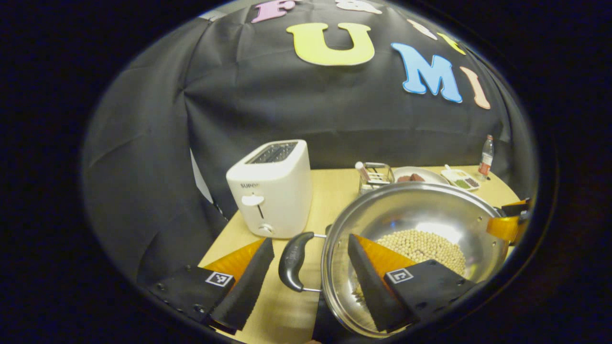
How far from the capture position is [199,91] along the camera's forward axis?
1.451ft

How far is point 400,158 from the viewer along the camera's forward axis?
532 mm

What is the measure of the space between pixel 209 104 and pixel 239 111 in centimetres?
15.9

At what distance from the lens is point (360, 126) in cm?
50.1

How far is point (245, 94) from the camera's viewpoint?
1.544 ft

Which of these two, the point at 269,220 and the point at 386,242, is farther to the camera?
the point at 269,220

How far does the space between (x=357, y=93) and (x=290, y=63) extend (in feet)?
0.90

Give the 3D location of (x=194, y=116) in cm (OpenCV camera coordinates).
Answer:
(-47.4, -27.8, 48.1)

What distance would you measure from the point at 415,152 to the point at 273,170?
22.81 inches

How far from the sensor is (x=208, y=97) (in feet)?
1.51

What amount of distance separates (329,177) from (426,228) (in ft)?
1.25

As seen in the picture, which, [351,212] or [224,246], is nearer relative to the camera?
[351,212]

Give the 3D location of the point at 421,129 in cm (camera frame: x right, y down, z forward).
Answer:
(45.9, -20.4, 45.7)

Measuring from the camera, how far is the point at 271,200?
23.9cm

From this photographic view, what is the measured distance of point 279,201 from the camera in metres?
0.24

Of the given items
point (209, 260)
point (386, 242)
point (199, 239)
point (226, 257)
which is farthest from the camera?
point (199, 239)

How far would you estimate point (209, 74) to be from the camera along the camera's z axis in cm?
41.3

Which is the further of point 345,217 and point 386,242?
point 386,242

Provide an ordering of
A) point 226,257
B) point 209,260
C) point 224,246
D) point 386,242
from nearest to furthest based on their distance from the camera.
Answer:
point 226,257
point 386,242
point 209,260
point 224,246

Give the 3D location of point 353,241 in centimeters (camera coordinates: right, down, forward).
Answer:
(4.5, 7.2, 12.7)

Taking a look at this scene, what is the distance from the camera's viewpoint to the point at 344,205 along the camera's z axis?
1.291 ft

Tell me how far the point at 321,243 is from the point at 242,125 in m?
0.53

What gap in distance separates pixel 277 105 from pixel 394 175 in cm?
49.4
